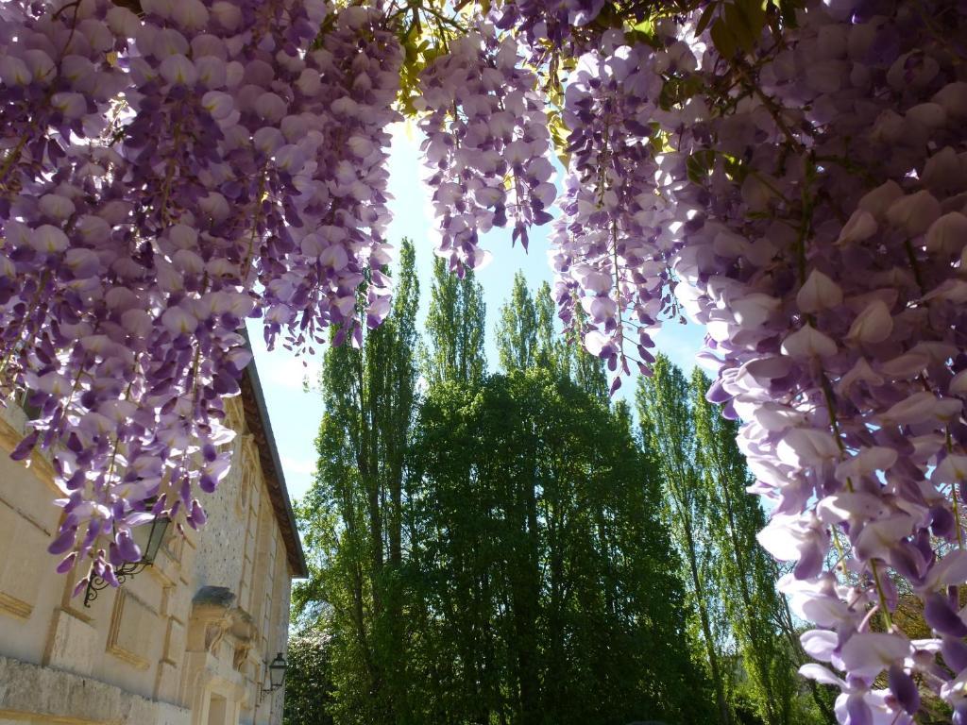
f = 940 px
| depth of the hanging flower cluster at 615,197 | 0.874 metres |
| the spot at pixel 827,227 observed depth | 0.676 metres |
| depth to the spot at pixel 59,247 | 0.733 metres |
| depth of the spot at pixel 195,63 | 0.738 metres |
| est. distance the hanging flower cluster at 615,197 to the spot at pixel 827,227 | 0.240 metres |
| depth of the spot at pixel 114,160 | 0.772 metres |
